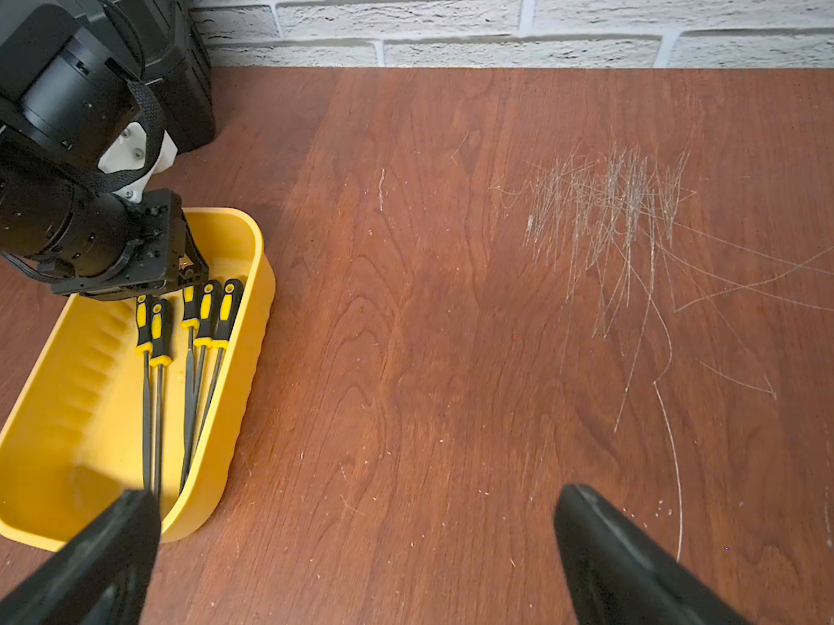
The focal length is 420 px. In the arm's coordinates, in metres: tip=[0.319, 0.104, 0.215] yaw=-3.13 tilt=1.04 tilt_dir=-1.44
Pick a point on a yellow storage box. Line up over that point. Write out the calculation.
Yellow storage box: at (39, 456)
Spot straight below the gripper: (425, 546)
Offset right in the picture ≈ -0.285 m
Offset up in the picture ≈ 0.053 m
Picture right, in the arm's axes = (cos(yaw), sin(yaw)) = (cos(-3.13), sin(-3.13)) = (-1.000, -0.012)
Picture up, in the arm's axes = (-sin(yaw), cos(yaw)) = (0.012, -1.000)
Move = offset right · picture right + offset up · picture up = -0.285 · (-1.000, -0.012) + 0.053 · (0.012, -1.000) = (0.286, -0.050) m
New position = tip + move = (0.319, 0.104) + (0.286, -0.050) = (0.605, 0.054) m
Length of the move = √(0.286² + (-0.050)²) = 0.290 m
Lined up already (within 0.02 m)? 0.290 ≥ 0.02, so no
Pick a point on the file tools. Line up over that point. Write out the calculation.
File tools: at (160, 335)
Spot straight below the gripper: (425, 546)
Offset right in the picture ≈ -0.219 m
Offset up in the picture ≈ 0.148 m
Picture right, in the arm's axes = (cos(yaw), sin(yaw)) = (cos(-3.13), sin(-3.13)) = (-1.000, -0.012)
Picture up, in the arm's axes = (-sin(yaw), cos(yaw)) = (0.012, -1.000)
Move = offset right · picture right + offset up · picture up = -0.219 · (-1.000, -0.012) + 0.148 · (0.012, -1.000) = (0.221, -0.145) m
New position = tip + move = (0.319, 0.104) + (0.221, -0.145) = (0.540, -0.041) m
Length of the move = √(0.221² + (-0.145)²) = 0.264 m
Lined up already (within 0.02 m)? 0.264 ≥ 0.02, so no
